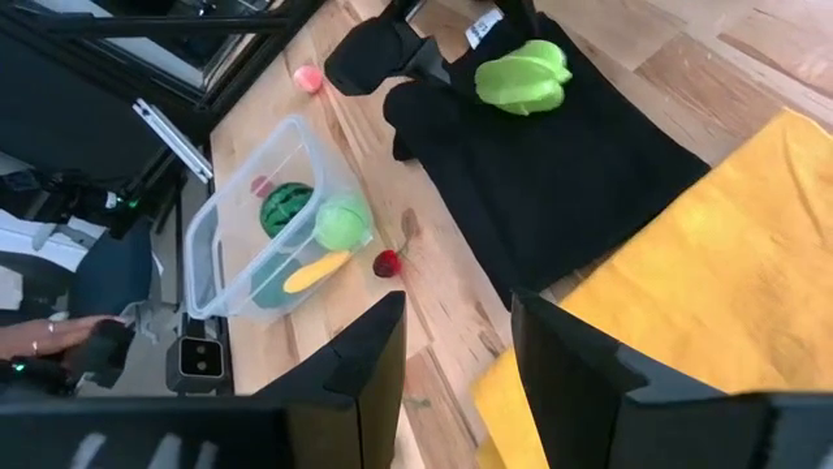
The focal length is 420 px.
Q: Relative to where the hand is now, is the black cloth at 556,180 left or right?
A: right
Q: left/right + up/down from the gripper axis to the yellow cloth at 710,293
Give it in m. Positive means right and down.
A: +0.13, +0.05
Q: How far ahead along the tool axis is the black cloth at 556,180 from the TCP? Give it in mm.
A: 179
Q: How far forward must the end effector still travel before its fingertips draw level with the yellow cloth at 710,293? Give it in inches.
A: 4
